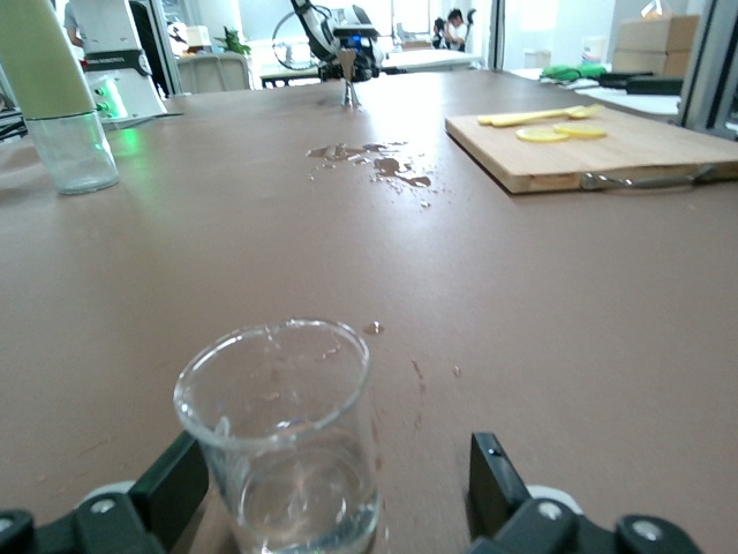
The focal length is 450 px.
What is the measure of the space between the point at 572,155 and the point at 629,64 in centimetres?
90.0

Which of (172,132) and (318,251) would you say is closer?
(318,251)

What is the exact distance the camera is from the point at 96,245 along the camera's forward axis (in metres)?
0.36

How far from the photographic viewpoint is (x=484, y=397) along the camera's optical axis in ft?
0.59

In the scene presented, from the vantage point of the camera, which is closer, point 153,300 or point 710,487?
point 710,487

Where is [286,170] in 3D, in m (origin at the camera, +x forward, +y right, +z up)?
(0.533, -0.102, 0.130)

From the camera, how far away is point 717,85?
0.52 meters

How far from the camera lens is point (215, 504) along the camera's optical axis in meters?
0.15

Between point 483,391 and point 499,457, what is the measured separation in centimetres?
5.4

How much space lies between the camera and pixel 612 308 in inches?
8.96

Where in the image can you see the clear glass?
(280, 444)

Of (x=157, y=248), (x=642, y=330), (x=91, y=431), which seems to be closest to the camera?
(x=91, y=431)

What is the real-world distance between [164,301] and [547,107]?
75.5cm

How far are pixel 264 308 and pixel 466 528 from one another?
16.1 centimetres

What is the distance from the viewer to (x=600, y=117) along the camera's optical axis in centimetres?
59.2

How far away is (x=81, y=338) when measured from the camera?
24.0 cm

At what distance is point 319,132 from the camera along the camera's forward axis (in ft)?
2.42

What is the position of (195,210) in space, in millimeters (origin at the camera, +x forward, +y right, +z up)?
(423, -168, 65)
